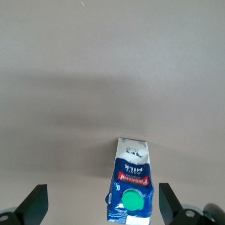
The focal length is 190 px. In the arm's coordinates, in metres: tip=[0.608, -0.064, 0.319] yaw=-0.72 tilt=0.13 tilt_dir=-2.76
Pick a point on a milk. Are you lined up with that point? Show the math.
Milk: pixel (131, 196)
Spot straight below the gripper: (117, 112)
Error right in the image ≈ 0.029 m
Error up in the image ≈ -0.098 m
Image right, in the arm's axes = (cos(yaw), sin(yaw)) = (cos(-0.72), sin(-0.72)) = (0.752, -0.659)
Image up, in the arm's axes = (-sin(yaw), cos(yaw)) = (0.659, 0.752)
Move = error right × image right + error up × image up = 0.029 × (0.752, -0.659) + (-0.098) × (0.659, 0.752) = (-0.043, -0.093) m
Target = tip + move = (0.608, -0.064) + (-0.043, -0.093) = (0.565, -0.157) m
Length of the move = √((-0.043)² + (-0.093)²) = 0.102 m
Lined up (within 0.02 m)? 0.102 ≥ 0.02, so no
